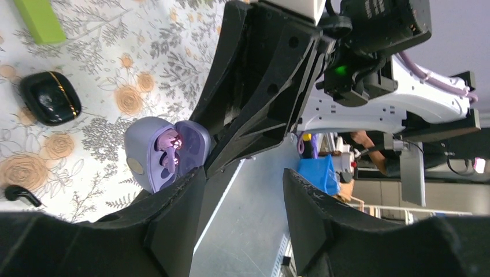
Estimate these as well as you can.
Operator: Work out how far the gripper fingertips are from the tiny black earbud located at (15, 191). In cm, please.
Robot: approximately 22.2 centimeters
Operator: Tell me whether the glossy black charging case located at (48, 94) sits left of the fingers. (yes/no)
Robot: yes
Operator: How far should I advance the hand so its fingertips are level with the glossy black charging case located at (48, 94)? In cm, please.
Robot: approximately 10.8 centimeters
